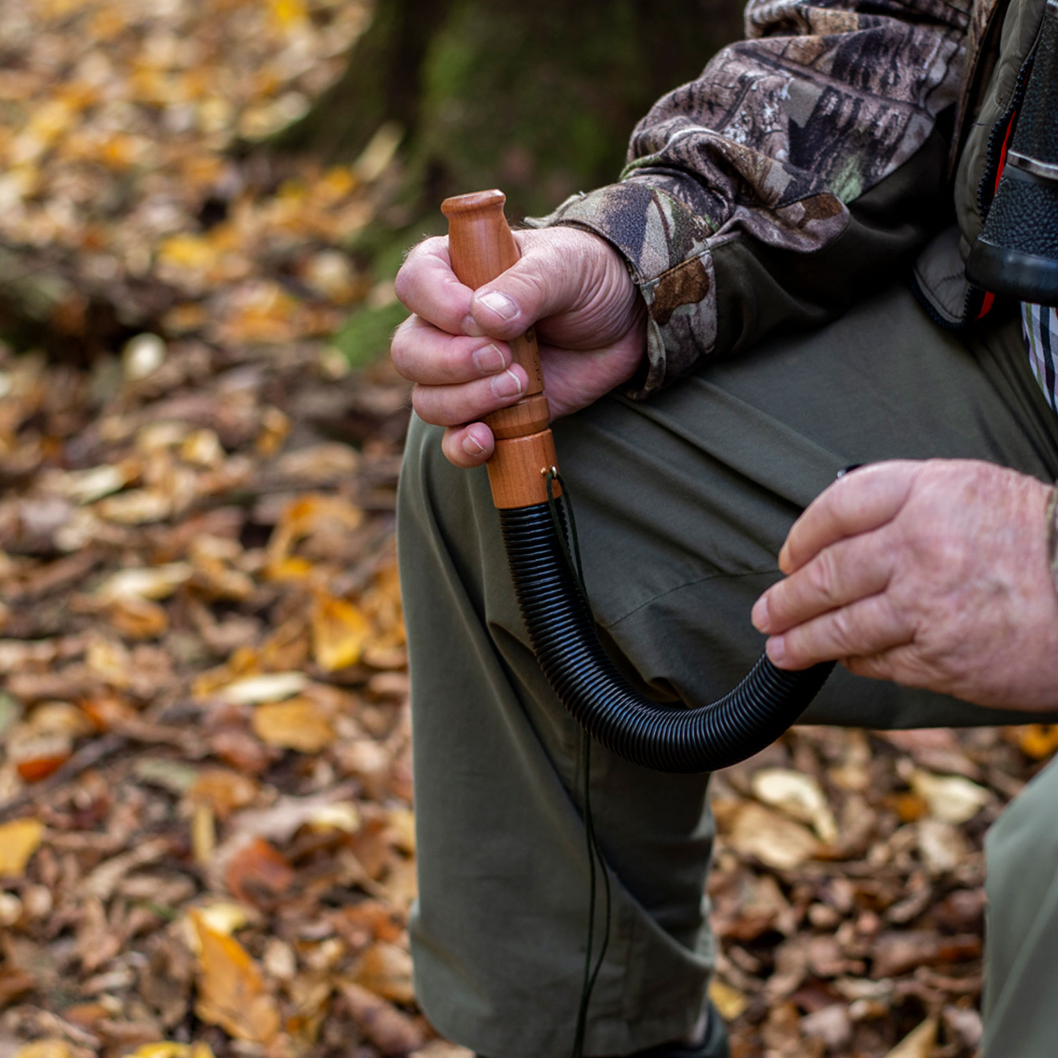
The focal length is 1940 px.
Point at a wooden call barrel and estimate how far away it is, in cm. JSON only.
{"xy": [530, 413], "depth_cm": 95.2}
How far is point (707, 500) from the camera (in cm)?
98.2
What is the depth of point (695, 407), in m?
1.006
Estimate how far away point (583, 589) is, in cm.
97.3
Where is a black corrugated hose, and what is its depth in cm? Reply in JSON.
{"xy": [614, 690], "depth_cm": 94.9}
